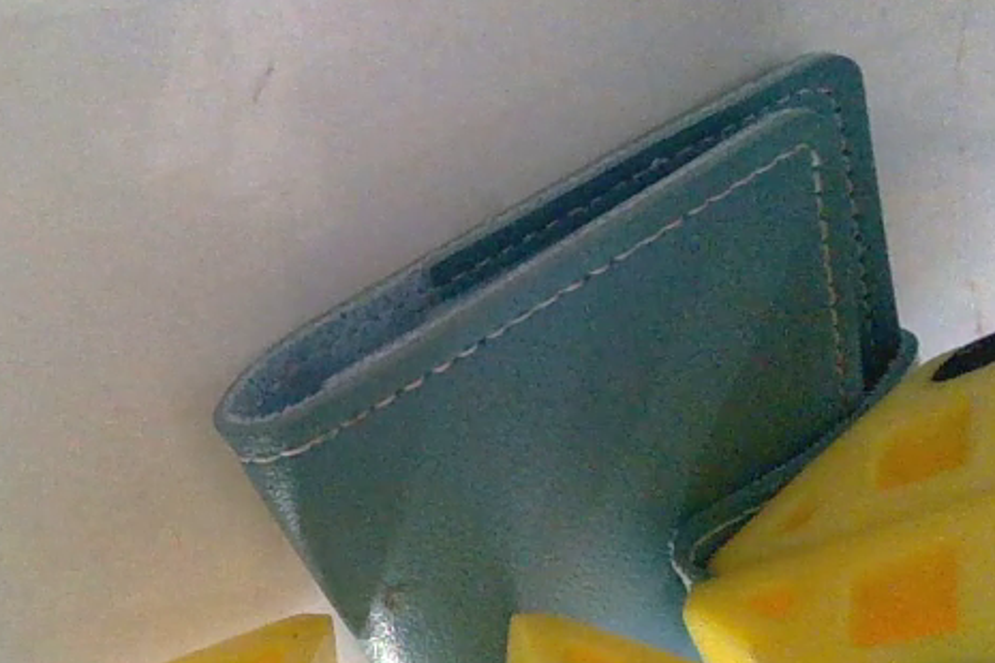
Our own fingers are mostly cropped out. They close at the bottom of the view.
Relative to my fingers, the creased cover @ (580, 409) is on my right.
